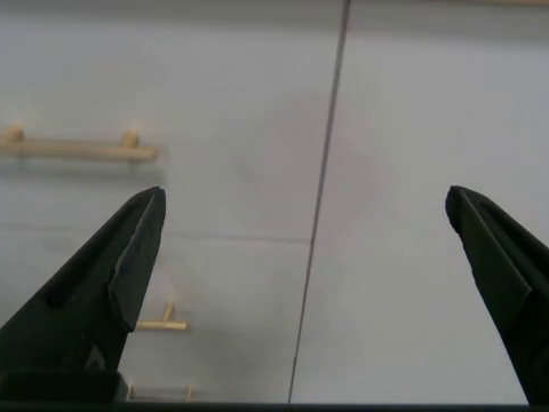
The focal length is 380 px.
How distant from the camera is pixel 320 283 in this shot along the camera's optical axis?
0.435 meters

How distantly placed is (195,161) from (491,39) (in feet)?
0.791

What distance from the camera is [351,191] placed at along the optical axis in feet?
1.138

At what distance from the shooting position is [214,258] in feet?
1.312

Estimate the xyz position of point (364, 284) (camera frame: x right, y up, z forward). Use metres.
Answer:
(0.107, -0.093, 0.442)

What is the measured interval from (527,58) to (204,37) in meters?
0.232

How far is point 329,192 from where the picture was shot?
347mm

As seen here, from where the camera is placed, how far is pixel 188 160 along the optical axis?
0.319 m

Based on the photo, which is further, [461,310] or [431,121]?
[461,310]

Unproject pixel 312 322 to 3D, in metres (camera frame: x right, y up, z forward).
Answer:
(0.051, -0.153, 0.490)

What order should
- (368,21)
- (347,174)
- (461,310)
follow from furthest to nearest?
(461,310) > (347,174) > (368,21)

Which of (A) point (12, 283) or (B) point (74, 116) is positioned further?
(A) point (12, 283)

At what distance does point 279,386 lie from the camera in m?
0.625

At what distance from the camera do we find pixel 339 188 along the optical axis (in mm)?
343

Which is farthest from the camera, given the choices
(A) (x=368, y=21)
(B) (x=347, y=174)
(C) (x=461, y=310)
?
(C) (x=461, y=310)

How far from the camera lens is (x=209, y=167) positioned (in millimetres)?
324

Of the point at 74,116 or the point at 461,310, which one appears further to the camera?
the point at 461,310

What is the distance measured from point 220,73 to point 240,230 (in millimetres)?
159

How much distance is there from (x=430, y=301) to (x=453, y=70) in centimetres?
30.7

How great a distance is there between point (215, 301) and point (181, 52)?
0.962 feet

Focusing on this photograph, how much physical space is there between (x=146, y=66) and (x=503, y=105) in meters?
0.274

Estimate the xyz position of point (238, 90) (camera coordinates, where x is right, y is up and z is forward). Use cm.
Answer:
(-2.7, 8.6, 27.9)

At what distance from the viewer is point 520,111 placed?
0.295 m
